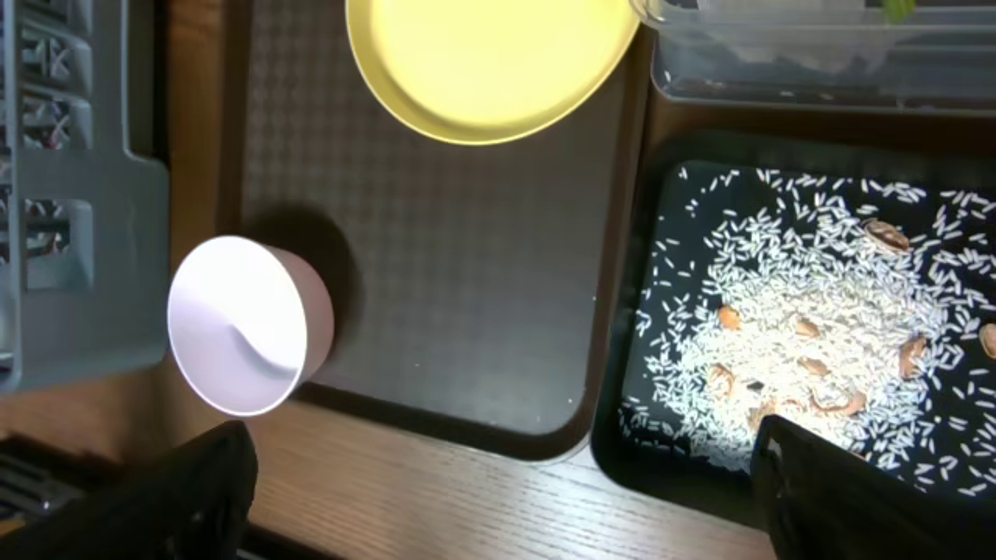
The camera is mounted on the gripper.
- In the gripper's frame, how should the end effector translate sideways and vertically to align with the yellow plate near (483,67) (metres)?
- It's 0.008 m to the left and 0.060 m up in the gripper's frame.
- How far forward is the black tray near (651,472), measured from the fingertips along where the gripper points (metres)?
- Roughly 0.144 m ahead of the tips.
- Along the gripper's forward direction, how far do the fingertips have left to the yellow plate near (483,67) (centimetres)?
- I'd say 26.2 cm.
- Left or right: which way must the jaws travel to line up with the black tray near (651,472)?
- Right!
